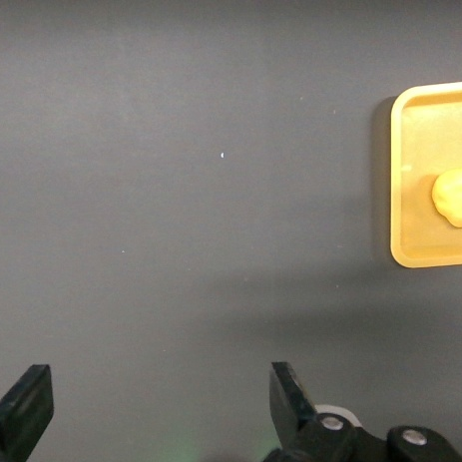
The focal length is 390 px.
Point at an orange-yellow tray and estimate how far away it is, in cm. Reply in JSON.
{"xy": [446, 125], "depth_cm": 57.0}
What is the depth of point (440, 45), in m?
0.553
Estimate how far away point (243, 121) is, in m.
0.583
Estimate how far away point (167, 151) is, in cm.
59.6
